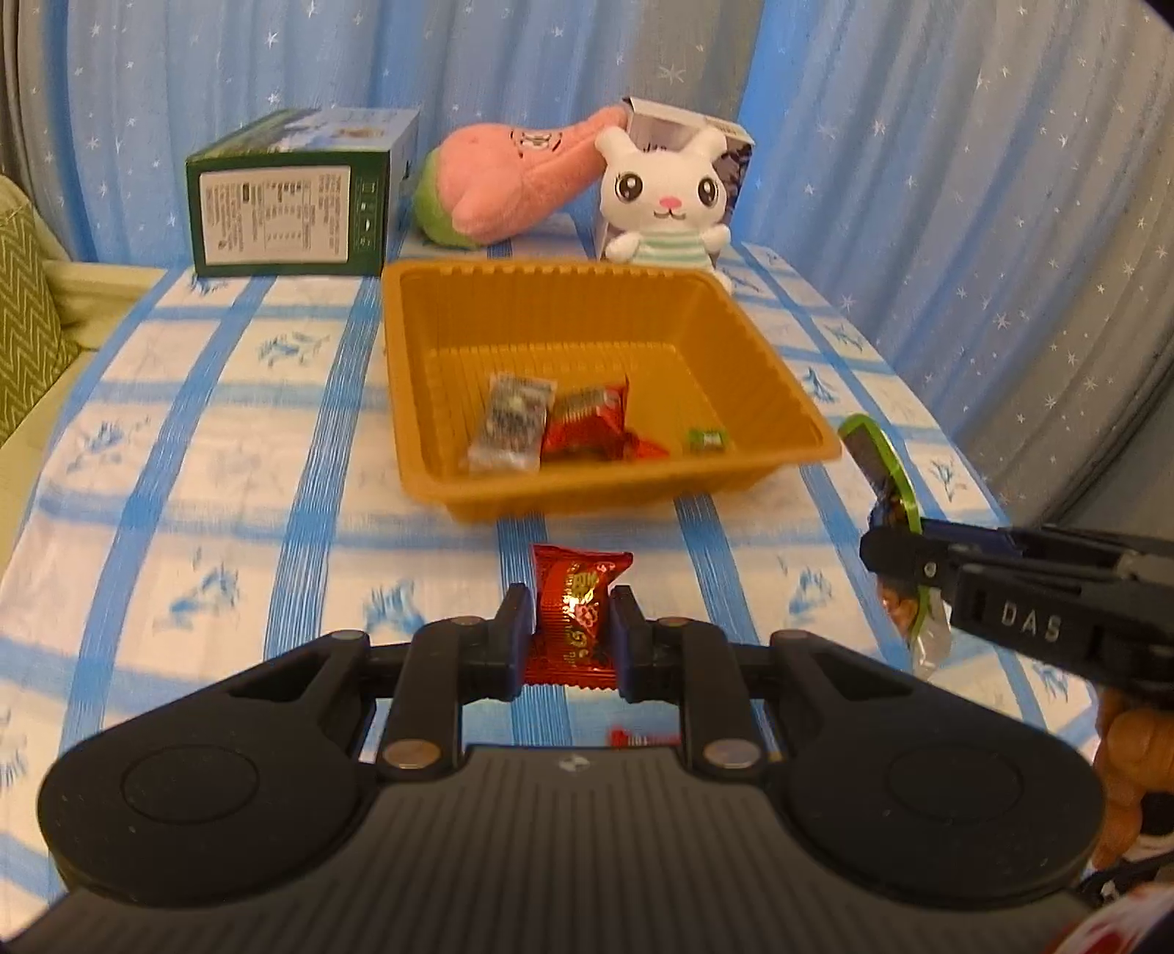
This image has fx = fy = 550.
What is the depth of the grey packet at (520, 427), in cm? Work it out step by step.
True size ≈ 3.9 cm
Endpoints: (484, 420), (545, 433)
Size in pixels = √((545 - 484)² + (433 - 420)²) = 62 px
Distance from the camera = focal length · true size / size in pixels = 550 · 3.9 / 62 = 34.6 cm
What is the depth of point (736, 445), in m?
0.399
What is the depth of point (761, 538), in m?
0.345
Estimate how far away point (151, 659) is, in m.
0.201
